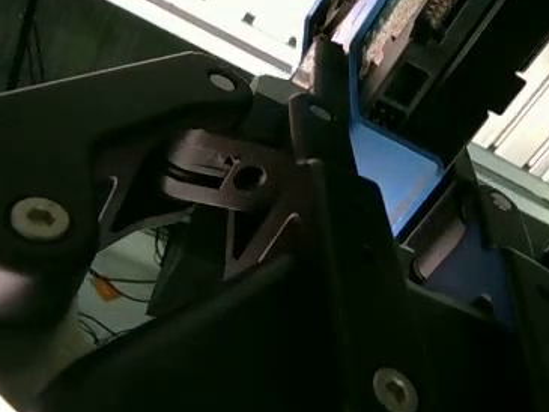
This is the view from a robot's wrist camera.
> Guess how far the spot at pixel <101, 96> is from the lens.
Approx. 9.6 centimetres.
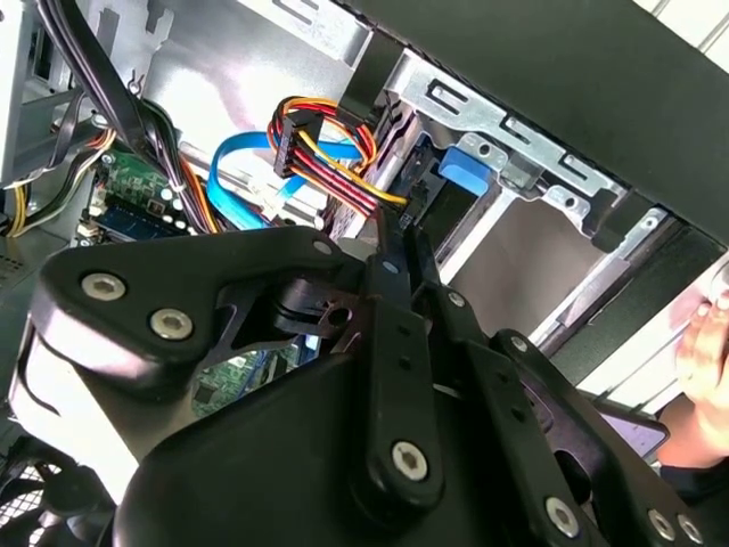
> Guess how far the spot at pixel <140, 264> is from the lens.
Approx. 8.2 centimetres.
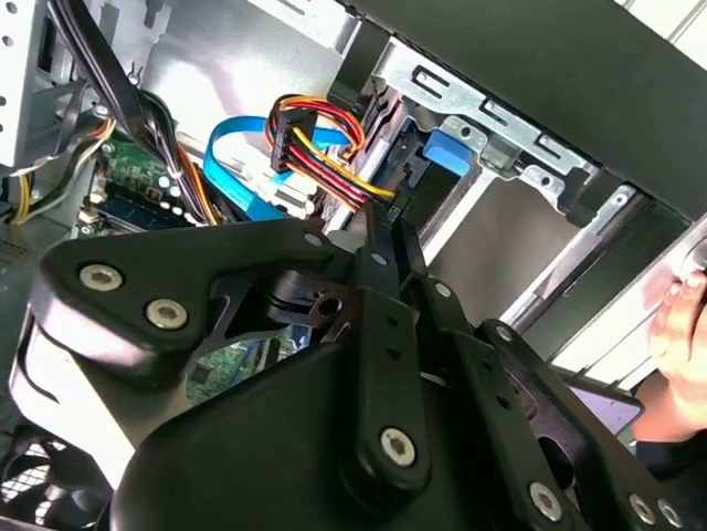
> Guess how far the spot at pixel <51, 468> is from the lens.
Approx. 32.3 centimetres.
